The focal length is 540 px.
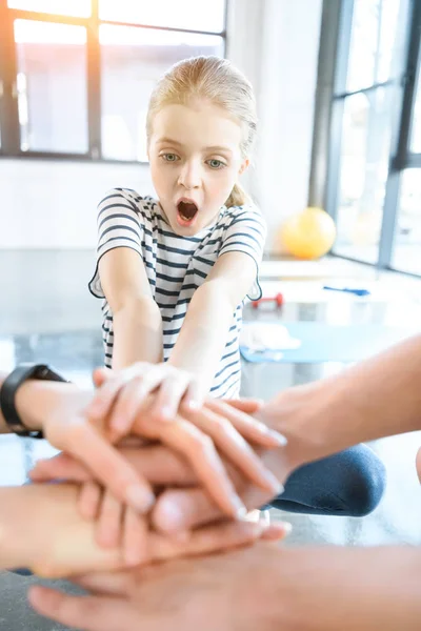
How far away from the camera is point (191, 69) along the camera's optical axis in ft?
3.58

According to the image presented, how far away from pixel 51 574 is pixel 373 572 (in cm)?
31

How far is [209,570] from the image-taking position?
0.47m

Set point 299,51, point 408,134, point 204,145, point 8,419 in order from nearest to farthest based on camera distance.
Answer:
point 8,419
point 204,145
point 408,134
point 299,51

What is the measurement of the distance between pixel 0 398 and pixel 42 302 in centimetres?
271

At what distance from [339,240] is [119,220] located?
4.99 m

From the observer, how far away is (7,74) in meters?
5.15

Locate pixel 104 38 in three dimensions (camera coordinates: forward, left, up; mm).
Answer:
(5422, 1054, 2764)

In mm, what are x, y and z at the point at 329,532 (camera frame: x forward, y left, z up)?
(1218, -267, -486)

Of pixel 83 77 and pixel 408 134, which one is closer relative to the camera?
pixel 408 134

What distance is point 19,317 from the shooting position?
2902 millimetres

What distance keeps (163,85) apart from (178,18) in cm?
513

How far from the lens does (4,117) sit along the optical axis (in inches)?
206

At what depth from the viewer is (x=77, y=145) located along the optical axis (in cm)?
569

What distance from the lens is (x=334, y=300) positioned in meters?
3.53

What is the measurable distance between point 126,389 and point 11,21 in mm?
5518

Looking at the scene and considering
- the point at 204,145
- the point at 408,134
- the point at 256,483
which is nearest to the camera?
the point at 256,483

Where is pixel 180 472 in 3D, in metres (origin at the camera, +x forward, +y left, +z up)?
(0.56, 0.03, -0.16)

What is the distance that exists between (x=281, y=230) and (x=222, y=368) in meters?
4.85

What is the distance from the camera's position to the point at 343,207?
18.9 ft

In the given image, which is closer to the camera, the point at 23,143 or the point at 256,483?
the point at 256,483

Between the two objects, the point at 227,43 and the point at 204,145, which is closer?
the point at 204,145

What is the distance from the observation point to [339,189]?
573 centimetres
